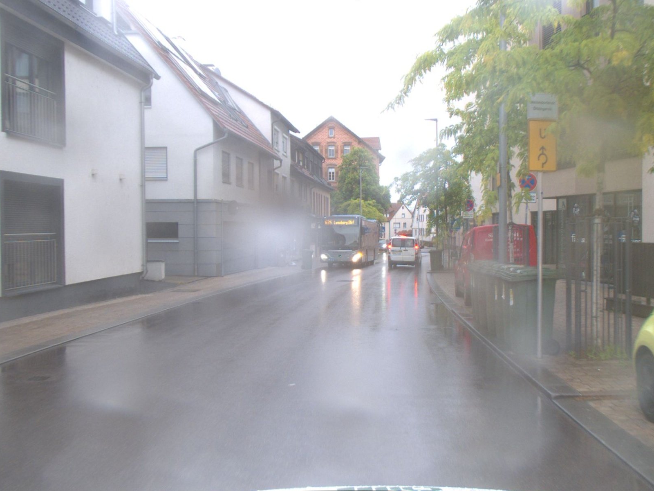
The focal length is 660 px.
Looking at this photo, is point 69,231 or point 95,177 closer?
point 69,231

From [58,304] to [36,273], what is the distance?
3.02 ft

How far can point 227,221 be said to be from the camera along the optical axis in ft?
93.6

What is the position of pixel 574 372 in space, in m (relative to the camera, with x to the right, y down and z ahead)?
(2.84, 1.39, 7.47)

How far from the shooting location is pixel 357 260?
3914 cm

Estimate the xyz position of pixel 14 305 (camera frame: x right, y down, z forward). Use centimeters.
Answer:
(-590, 109, 1274)

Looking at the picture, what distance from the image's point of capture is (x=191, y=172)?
87.4ft

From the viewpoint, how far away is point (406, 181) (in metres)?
34.1

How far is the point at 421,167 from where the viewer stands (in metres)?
34.8

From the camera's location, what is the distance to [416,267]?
39.0m

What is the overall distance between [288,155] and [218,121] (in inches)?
749

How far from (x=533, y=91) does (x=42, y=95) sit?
1064cm

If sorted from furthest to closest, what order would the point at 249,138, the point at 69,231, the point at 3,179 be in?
the point at 249,138 → the point at 69,231 → the point at 3,179

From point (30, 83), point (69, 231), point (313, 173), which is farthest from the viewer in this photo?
point (313, 173)

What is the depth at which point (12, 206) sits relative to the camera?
508 inches

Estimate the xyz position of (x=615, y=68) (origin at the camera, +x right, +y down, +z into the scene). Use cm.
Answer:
(338, -197, 758)

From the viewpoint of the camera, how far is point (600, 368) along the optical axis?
7.58m

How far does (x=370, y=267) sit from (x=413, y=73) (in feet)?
103

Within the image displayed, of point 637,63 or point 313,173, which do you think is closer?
point 637,63

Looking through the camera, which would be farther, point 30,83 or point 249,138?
point 249,138

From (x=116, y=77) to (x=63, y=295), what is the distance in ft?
18.8

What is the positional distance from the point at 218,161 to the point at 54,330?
16063 mm

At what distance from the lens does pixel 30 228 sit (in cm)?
1360
